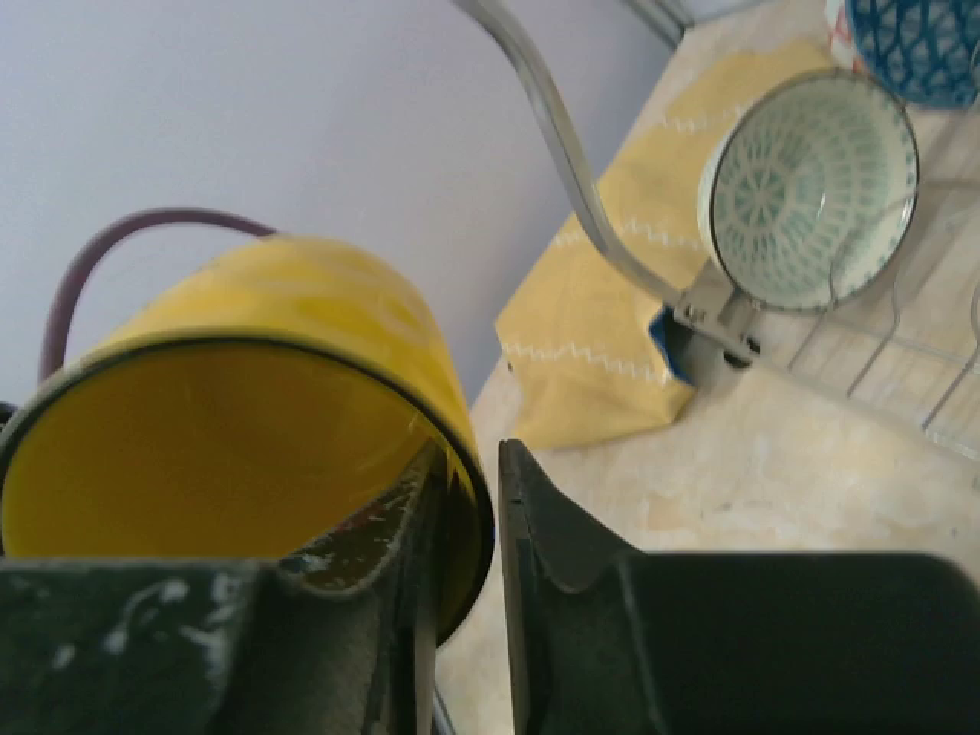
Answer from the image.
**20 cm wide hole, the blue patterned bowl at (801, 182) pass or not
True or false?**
True.

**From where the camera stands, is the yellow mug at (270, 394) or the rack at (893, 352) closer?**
The yellow mug.

